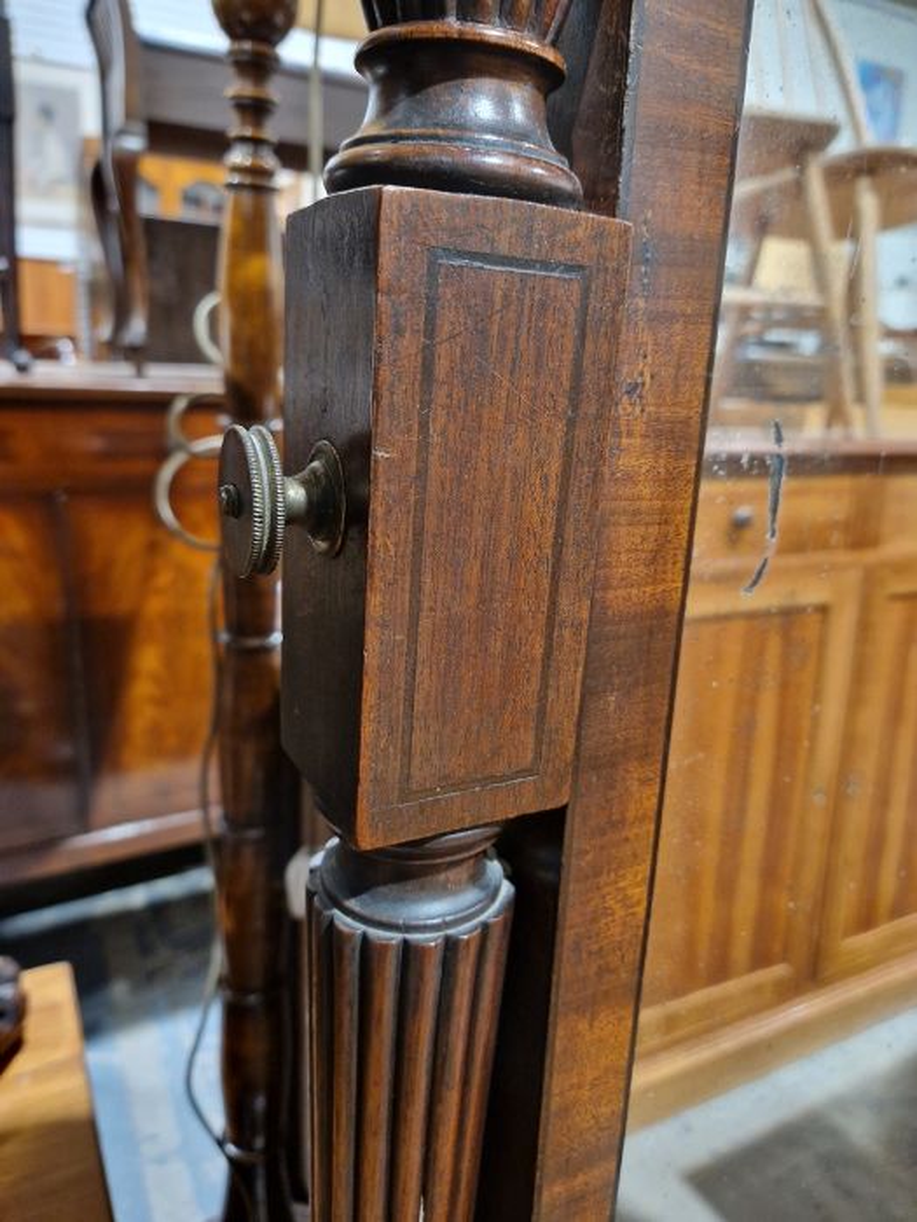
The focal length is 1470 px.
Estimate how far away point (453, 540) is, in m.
0.342
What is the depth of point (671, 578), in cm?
38.7
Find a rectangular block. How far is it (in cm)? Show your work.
Location: (446, 501)
Edge pixels: (420, 837), (461, 198)
Size in the image = √((461 - 420)² + (837 - 198)²) = 640 px
Real size ≈ 15.0 cm
Distance = focal length · real size / size in the image = 1470 · 15.0 / 640 = 34.5 cm
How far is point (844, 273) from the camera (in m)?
0.417
